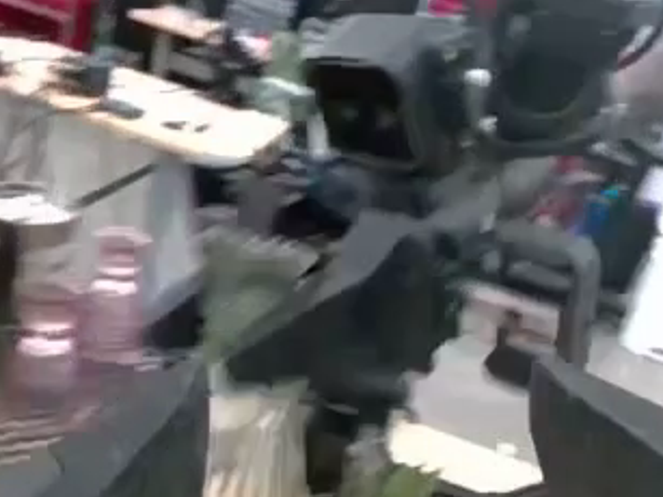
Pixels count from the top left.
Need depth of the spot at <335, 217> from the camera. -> About 27.3 centimetres
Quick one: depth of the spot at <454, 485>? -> About 72.8 centimetres
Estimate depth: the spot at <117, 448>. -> About 7.3 centimetres
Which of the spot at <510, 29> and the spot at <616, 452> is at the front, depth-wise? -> The spot at <616, 452>
